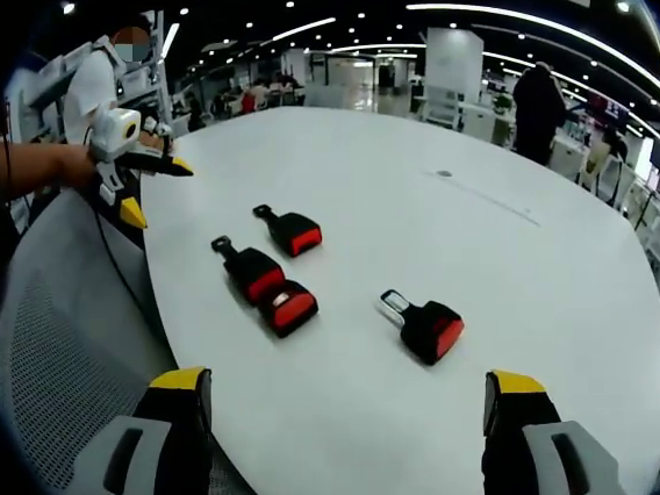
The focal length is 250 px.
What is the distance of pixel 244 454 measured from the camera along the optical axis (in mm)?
142

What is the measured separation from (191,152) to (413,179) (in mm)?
866

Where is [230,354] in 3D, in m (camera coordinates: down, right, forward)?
(0.108, -0.102, 0.220)

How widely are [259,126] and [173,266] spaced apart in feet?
3.33

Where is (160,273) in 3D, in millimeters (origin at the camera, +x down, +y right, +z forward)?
(38, -261, 316)

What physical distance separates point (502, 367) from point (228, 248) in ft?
1.24

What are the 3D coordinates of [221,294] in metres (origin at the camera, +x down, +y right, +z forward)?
(0.057, -0.135, 0.283)

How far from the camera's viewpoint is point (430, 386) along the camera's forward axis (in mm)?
186

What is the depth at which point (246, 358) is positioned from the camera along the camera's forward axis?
0.714ft

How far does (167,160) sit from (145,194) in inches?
15.49

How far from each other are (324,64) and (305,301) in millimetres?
5531

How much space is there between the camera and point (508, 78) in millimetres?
2820

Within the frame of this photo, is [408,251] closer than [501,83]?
Yes

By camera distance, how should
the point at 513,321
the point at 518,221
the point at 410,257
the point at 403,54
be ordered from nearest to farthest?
the point at 513,321 → the point at 410,257 → the point at 518,221 → the point at 403,54

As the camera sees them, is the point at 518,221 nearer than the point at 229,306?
No

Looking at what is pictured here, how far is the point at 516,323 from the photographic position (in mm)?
222

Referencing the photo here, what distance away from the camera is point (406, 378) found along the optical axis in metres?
0.20

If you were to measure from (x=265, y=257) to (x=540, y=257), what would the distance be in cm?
43.0

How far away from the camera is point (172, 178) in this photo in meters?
0.64

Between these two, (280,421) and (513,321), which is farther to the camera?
(513,321)

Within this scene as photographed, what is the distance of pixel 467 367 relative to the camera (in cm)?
19.4

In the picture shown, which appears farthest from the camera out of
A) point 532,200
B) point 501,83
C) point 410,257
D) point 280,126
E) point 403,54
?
point 403,54

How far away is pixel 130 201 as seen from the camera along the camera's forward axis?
255mm
